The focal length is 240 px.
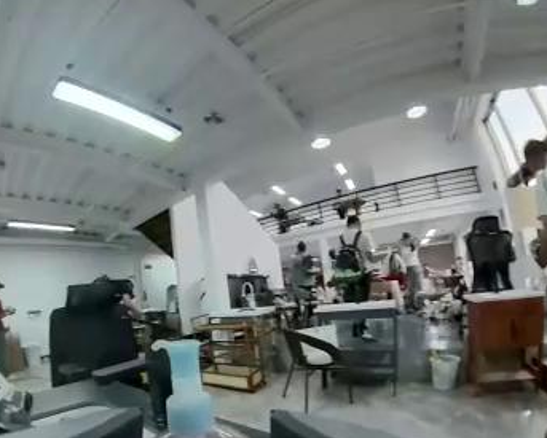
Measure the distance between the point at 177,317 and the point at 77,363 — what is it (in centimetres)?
285.1

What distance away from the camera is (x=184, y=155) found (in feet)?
10.469

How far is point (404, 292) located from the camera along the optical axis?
4014 millimetres

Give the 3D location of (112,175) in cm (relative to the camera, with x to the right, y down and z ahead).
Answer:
(-226.4, -76.5, 309.7)

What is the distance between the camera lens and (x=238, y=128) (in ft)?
9.680

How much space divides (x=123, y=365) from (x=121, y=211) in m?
4.829

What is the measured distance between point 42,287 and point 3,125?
134.07 inches

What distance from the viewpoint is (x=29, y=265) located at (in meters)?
3.089

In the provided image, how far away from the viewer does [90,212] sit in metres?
3.664

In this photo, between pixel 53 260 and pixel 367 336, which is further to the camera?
pixel 53 260

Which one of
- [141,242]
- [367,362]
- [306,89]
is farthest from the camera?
[141,242]

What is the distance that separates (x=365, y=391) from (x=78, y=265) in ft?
17.884

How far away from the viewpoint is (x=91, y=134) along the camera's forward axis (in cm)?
225.7

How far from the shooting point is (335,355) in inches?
63.70

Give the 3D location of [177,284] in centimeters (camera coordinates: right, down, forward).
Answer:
(-152.0, 101.5, 356.4)

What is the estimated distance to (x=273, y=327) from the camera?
8.943 feet

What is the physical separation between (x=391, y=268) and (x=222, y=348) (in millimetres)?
3318

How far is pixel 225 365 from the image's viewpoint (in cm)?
241.2

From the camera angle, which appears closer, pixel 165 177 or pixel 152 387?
pixel 152 387

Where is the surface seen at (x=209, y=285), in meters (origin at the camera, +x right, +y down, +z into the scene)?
(-0.831, 0.876, 3.049)

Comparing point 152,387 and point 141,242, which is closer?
point 152,387

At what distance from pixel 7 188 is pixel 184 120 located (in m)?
2.823

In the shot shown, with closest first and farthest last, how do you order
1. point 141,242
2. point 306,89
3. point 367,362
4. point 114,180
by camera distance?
point 367,362 → point 306,89 → point 114,180 → point 141,242
